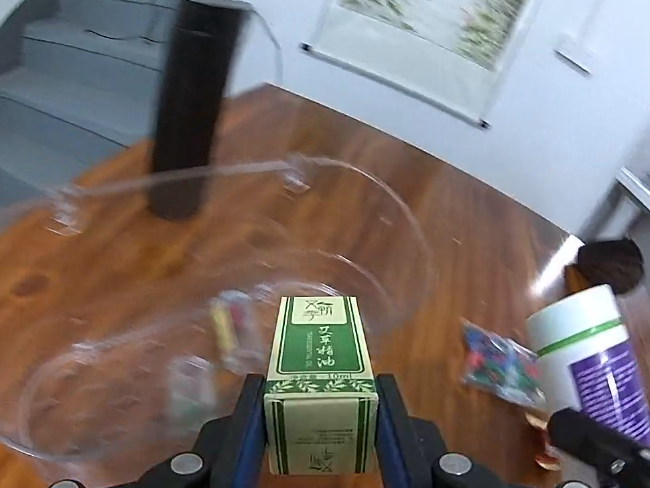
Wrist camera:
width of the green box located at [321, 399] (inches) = 1.1
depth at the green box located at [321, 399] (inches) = 3.8
